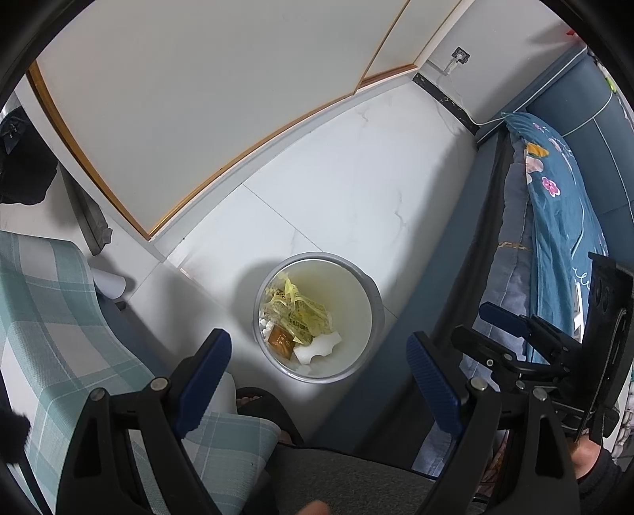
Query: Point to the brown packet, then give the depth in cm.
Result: (280, 339), 45.4 centimeters
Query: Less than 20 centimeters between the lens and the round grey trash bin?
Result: no
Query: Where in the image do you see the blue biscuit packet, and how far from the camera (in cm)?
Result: no blue biscuit packet visible
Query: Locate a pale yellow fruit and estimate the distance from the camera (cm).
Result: not in view
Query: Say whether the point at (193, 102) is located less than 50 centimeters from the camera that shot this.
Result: yes
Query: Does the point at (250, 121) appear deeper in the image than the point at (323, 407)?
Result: no
